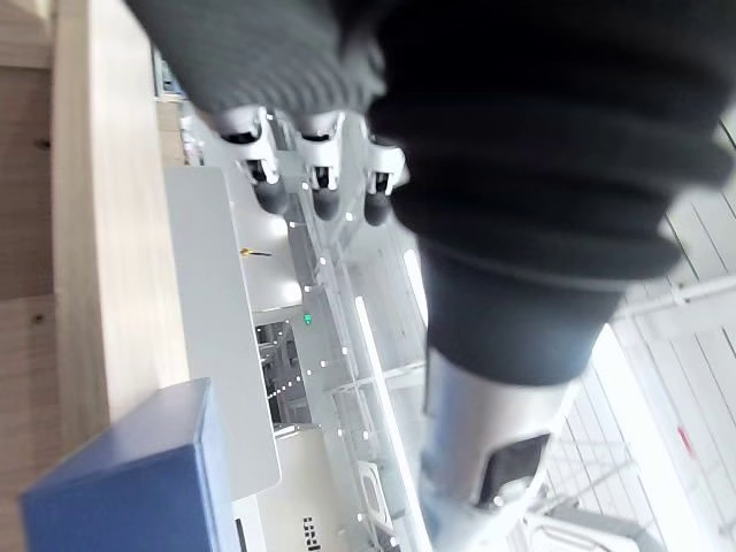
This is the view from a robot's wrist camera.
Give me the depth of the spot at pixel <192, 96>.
The spot at pixel <192, 96> sits about 65 mm away.
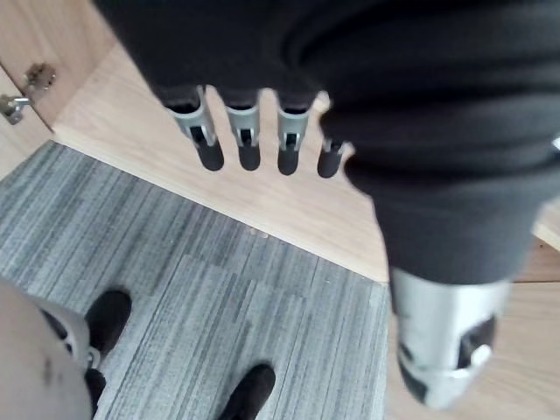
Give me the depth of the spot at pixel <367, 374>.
The spot at pixel <367, 374> sits about 666 mm away.
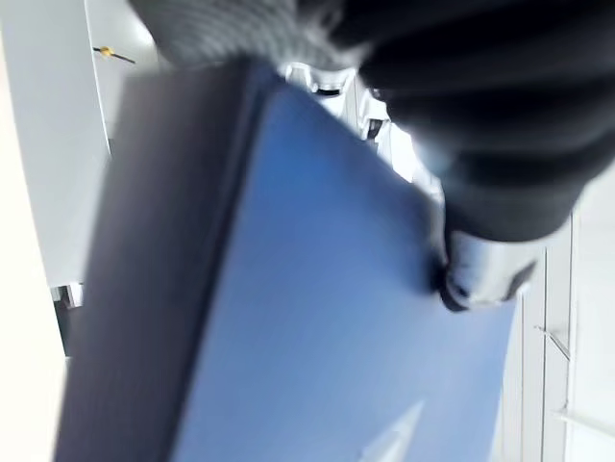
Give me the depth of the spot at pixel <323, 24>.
The spot at pixel <323, 24> sits about 44 mm away.
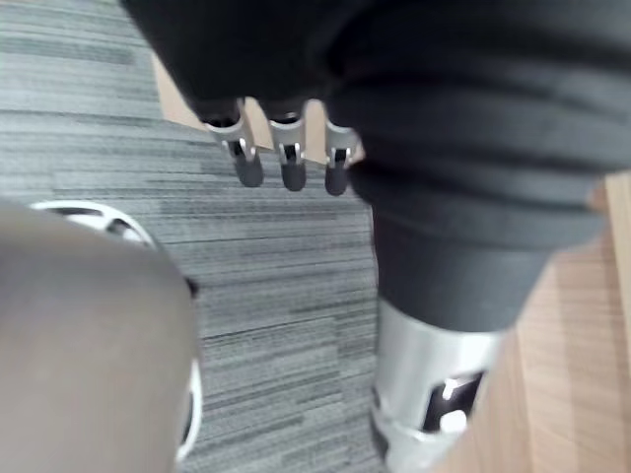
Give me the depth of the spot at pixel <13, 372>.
The spot at pixel <13, 372> sits about 65 mm away.
